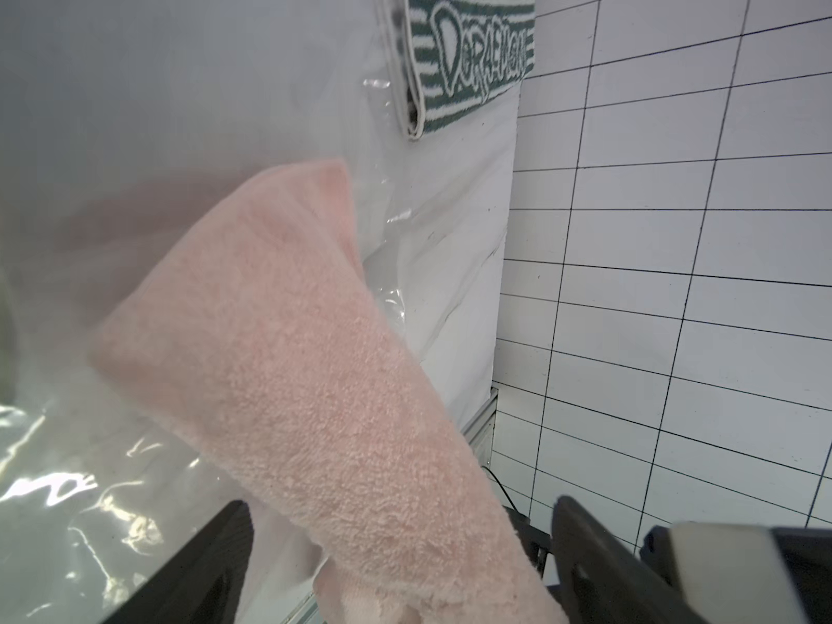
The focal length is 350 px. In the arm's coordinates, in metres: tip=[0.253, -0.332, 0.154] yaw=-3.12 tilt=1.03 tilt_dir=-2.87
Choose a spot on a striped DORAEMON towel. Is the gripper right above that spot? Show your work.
Striped DORAEMON towel: pixel (465, 50)
Going straight down, the gripper lands at: (143, 388)
Error right in the image ≈ 0.302 m
Error up in the image ≈ 0.215 m
Image right, in the arm's axes = (cos(yaw), sin(yaw)) = (cos(-3.12), sin(-3.12)) = (-1.000, -0.022)
Image up, in the arm's axes = (-sin(yaw), cos(yaw)) = (0.022, -1.000)
Move = error right × image right + error up × image up = 0.302 × (-1.000, -0.022) + 0.215 × (0.022, -1.000) = (-0.297, -0.222) m
Target = tip + move = (0.253, -0.332) + (-0.297, -0.222) = (-0.044, -0.554) m
Length of the move = √((-0.297)² + (-0.222)²) = 0.371 m
Lined up (within 0.02 m)? 0.371 ≥ 0.02, so no
